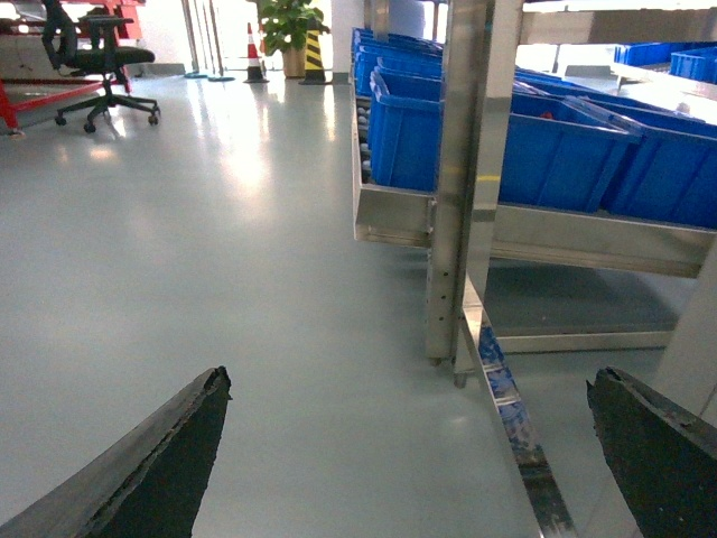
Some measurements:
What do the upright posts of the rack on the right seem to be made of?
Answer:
They seem to be made of metal.
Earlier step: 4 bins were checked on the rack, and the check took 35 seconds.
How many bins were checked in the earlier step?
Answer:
4 bins
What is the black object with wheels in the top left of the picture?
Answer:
An office chair
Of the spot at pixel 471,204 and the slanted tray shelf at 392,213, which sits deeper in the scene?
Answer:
the slanted tray shelf at 392,213
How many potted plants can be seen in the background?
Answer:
One
